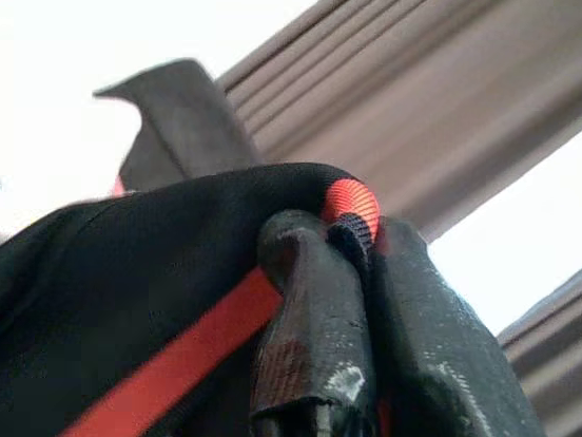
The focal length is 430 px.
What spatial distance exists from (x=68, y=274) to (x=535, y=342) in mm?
1019

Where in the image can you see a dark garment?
[127, 290]

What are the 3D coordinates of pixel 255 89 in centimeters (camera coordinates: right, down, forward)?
(-9.2, -33.9, 112.8)

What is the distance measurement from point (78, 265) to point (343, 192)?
8.8cm

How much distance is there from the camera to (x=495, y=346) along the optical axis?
63 millimetres

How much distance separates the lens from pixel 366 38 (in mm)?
1107

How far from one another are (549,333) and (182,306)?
102.7 cm

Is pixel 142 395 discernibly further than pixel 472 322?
Yes

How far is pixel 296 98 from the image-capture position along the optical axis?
1111mm

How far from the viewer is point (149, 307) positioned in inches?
4.56

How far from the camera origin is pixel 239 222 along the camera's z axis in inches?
4.33

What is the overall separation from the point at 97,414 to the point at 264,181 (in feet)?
0.256

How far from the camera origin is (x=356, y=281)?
7.1 cm

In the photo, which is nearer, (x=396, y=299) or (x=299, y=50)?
(x=396, y=299)

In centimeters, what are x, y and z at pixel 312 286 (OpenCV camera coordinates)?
(0.3, 1.0, 6.6)

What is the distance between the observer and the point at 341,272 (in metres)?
0.070

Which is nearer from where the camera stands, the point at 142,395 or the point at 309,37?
the point at 142,395

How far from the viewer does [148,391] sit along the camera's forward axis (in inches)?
4.41
